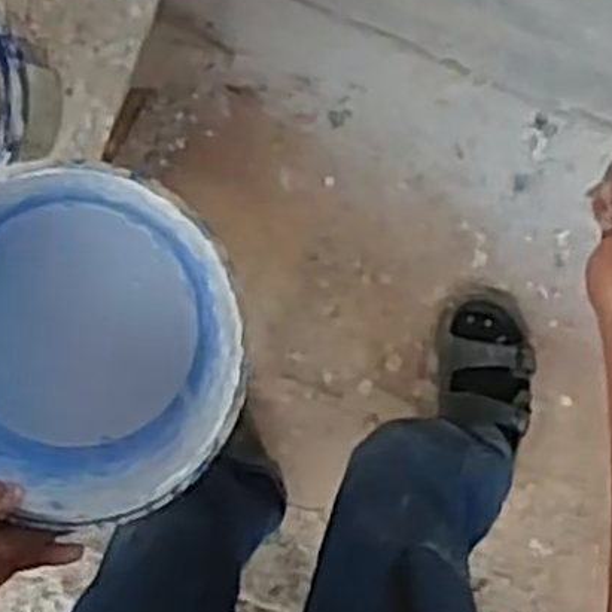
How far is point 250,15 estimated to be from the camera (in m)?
1.339

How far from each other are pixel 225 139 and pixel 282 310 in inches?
8.66

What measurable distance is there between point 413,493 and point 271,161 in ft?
2.066

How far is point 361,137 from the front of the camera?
1.371 metres

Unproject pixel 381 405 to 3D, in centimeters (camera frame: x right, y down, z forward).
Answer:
(9.5, 12.6, 141.0)

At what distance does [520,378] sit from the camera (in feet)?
4.438

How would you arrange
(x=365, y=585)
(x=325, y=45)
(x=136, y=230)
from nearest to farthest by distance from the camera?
(x=136, y=230) < (x=365, y=585) < (x=325, y=45)

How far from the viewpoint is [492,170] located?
1.377 meters

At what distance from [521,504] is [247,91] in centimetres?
63.0

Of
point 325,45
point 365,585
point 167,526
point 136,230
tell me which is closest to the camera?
point 136,230

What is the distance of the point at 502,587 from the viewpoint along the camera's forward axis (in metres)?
1.475

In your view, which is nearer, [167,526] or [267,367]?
[167,526]

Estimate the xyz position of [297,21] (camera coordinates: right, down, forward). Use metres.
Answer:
(-0.011, -0.324, 1.314)

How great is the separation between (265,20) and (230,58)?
60 mm

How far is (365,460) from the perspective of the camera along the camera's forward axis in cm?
89.1

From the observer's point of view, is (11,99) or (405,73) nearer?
(11,99)

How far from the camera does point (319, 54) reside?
1.331m

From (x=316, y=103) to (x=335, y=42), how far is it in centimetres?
7.3

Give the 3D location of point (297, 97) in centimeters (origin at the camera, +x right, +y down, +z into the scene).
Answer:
(-1.1, -24.6, 135.5)

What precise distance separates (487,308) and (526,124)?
222mm

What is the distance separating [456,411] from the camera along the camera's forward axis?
4.461ft

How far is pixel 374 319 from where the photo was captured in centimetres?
140.7

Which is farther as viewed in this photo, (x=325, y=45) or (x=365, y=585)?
(x=325, y=45)
